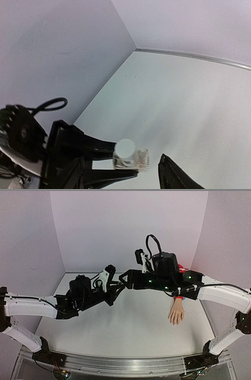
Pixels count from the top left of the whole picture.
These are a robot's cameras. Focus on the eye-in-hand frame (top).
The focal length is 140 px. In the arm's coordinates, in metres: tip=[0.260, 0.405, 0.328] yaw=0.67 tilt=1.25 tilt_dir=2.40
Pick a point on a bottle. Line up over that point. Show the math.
Bottle: at (132, 158)
Spot straight below the gripper: (139, 169)
Gap right in the image ≈ 0.000 m
Gap up in the image ≈ 0.006 m
Image right, in the arm's axes = (cos(yaw), sin(yaw)) = (cos(0.67), sin(0.67)) = (0.784, 0.621)
Image up, in the arm's axes = (-sin(yaw), cos(yaw)) = (-0.621, 0.784)
Move = gap right * image right + gap up * image up = 0.000 * (0.784, 0.621) + 0.006 * (-0.621, 0.784) = (-0.004, 0.005) m
Goal = tip + move = (0.260, 0.405) + (-0.004, 0.005) = (0.256, 0.410) m
Distance to move = sqrt((-0.004)^2 + 0.005^2) = 0.006 m
Lined up before the move (within 0.02 m)? 0.006 < 0.02, so yes
